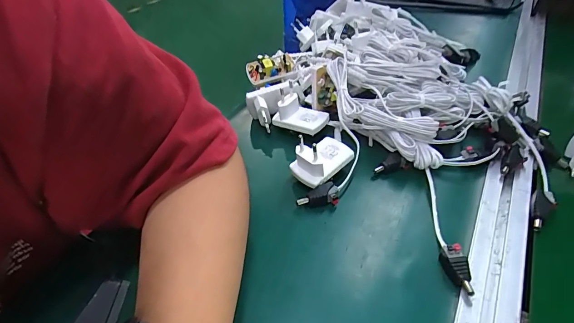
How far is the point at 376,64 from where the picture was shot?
41.2 centimetres

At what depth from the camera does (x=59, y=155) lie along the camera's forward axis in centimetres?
20.3

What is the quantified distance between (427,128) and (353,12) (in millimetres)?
277

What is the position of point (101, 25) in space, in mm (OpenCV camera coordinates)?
(-106, -78, 202)

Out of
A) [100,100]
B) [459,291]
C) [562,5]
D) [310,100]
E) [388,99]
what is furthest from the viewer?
[562,5]

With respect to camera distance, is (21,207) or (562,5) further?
(562,5)

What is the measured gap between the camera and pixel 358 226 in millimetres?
312

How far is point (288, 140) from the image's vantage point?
399 mm

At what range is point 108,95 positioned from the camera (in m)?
0.211

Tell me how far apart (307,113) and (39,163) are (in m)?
0.270

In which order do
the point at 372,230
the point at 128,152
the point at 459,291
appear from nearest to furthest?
the point at 128,152
the point at 459,291
the point at 372,230

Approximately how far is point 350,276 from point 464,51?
40.5 centimetres

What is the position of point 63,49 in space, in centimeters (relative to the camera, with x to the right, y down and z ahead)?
(-11.5, -5.8, 18.1)

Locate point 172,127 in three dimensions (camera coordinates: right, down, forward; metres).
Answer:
(-0.080, -0.024, 0.246)

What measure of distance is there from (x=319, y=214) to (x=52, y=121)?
0.722 ft

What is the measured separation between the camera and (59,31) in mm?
180

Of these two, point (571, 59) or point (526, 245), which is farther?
point (571, 59)

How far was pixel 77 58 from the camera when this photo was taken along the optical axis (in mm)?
188

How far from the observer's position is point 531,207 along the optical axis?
31.6cm

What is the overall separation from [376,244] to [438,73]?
21.1 centimetres

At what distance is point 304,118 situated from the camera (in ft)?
1.311

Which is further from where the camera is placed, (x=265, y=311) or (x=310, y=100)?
(x=310, y=100)

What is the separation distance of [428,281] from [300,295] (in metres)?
0.100
